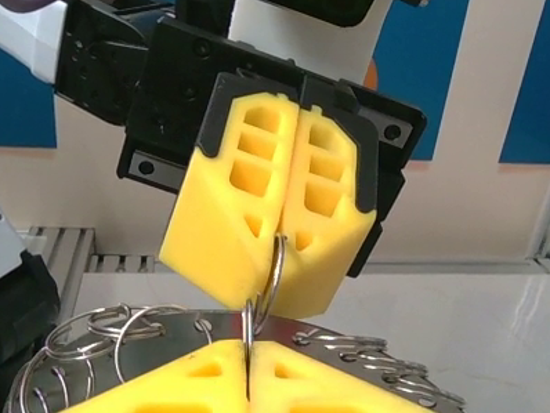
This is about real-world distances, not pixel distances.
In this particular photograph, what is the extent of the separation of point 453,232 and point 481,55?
0.941ft

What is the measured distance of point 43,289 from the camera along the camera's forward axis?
45.4cm

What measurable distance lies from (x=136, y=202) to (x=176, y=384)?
719 mm

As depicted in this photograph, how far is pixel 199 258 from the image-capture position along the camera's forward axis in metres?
0.133

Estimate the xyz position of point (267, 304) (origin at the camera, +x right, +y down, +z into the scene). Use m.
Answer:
(-0.002, 0.021, 0.119)

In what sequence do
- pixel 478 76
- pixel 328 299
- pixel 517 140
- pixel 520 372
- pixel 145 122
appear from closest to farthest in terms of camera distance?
pixel 328 299
pixel 145 122
pixel 520 372
pixel 478 76
pixel 517 140

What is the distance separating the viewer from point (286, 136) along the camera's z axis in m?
0.148

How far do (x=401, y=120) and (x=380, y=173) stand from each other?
20 millimetres

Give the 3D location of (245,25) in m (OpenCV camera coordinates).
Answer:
(-0.010, -0.063, 0.186)

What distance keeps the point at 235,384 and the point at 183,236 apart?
65 millimetres

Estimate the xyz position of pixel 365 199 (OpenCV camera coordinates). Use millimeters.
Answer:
(24, -2, 144)

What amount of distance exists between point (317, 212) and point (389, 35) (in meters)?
0.632

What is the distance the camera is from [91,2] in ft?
0.866

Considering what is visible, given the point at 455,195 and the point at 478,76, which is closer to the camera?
the point at 478,76

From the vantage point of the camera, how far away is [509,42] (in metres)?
0.748

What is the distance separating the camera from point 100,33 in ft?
0.857

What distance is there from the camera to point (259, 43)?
187 millimetres

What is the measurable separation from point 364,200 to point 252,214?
3.3cm

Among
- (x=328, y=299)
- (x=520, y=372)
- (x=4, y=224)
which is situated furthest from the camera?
(x=520, y=372)

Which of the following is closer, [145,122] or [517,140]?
[145,122]

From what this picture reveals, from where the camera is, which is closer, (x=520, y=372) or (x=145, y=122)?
(x=145, y=122)

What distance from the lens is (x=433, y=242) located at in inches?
35.29

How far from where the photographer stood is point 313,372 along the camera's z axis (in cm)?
8.1
